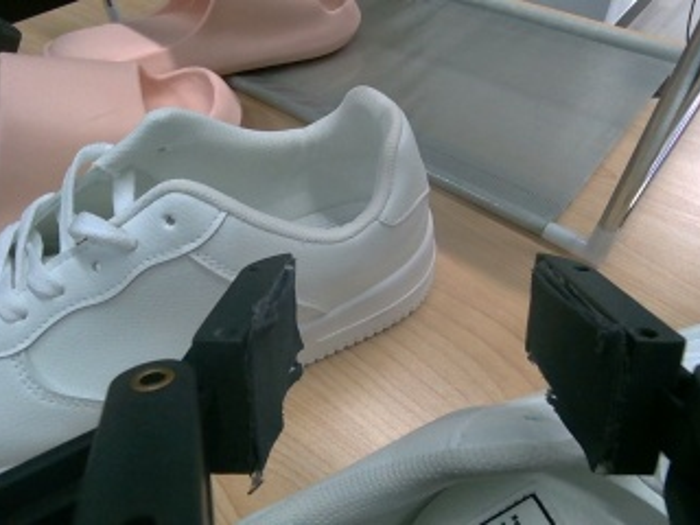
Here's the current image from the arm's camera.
I need to know which is nearer the camera, the spot at (324, 423) or the spot at (447, 438). spot at (447, 438)
In this photo, does the spot at (670, 436) lie less than 10 cm from the point the shot was taken from? (yes/no) Yes.
How much distance lies between the spot at (670, 436) and the spot at (324, 423), point to point in cm? 16.4
what is distance of the spot at (119, 121) to the camera
In cm, please. 28.2
how far the spot at (119, 121) from the spot at (357, 252)
In cm, please. 18.2
